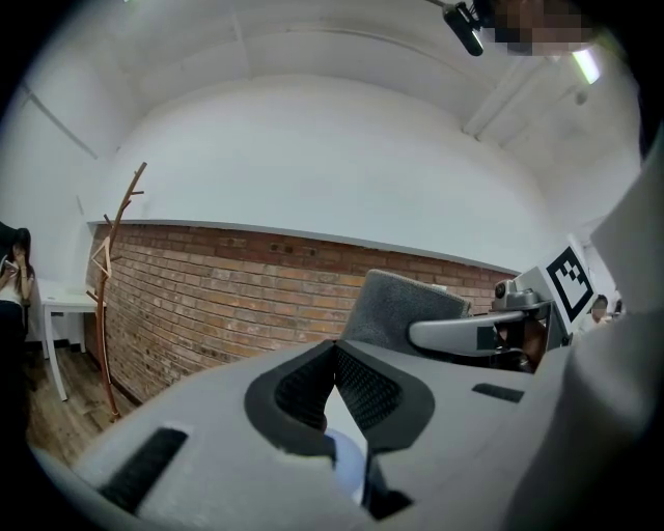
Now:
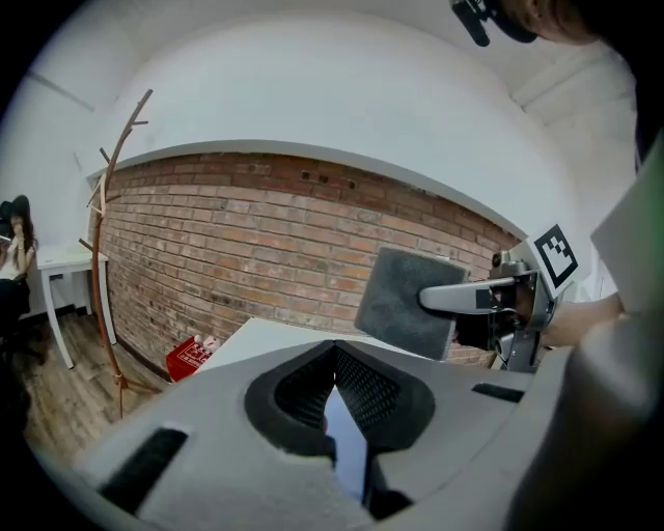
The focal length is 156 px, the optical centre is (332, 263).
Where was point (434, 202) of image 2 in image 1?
[387, 256]
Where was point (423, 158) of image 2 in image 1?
[366, 225]
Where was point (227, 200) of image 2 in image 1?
[212, 269]
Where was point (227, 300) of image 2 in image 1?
[214, 353]
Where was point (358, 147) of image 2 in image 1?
[310, 226]
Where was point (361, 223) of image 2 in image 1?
[322, 284]
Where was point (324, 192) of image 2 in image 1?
[289, 261]
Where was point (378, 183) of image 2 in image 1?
[334, 248]
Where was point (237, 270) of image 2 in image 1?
[222, 328]
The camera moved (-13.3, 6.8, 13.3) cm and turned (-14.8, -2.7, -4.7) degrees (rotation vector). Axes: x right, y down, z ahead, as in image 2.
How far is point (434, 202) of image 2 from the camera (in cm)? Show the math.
Match in image 1: (387, 256)
Lens distortion: too large to triangulate
Depth ≈ 63.0 cm
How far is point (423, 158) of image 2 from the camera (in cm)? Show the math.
Match in image 1: (366, 225)
Lens distortion: too large to triangulate
Depth ≈ 46.1 cm
